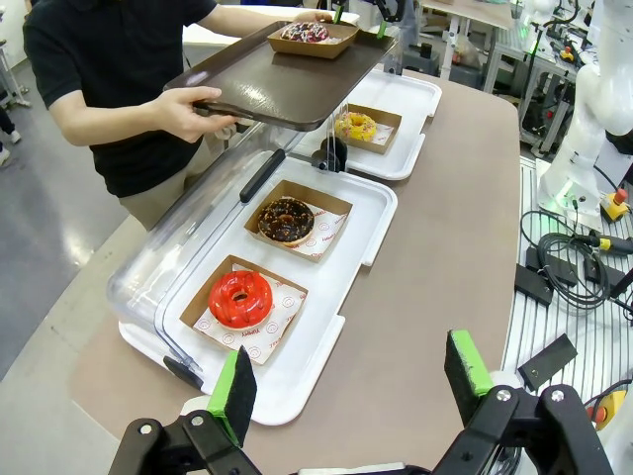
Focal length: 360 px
Q: Which is farther away in this picture, the table seen at 424,257 or pixel 249,445? Tell me briefly.
A: It's the table seen at 424,257.
Q: Which is the closer of the two, pixel 95,366 or pixel 472,57? Tell me briefly.
A: It looks like pixel 95,366 is nearer.
Q: Quick one: depth of pixel 381,357? Tell me briefly.
A: 0.477 m or so.
